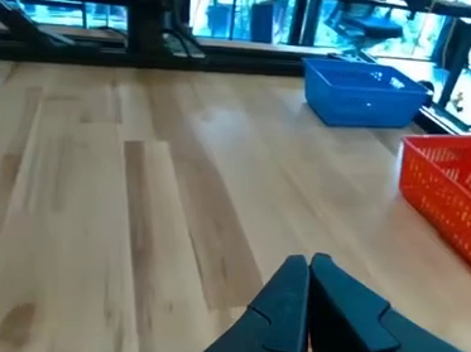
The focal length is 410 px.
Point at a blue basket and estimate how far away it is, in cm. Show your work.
Position in the image: (366, 90)
Endpoints: (305, 90), (427, 93)
Apparent span = sqrt((427 - 305)**2 + (93 - 90)**2) = 122 px
Real span ~ 16.3 cm
Depth = focal length * real span / apparent span = 410 * 16.3 / 122 = 54.8 cm
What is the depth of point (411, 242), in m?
0.365
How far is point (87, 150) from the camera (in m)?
0.396
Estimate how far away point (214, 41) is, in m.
0.721
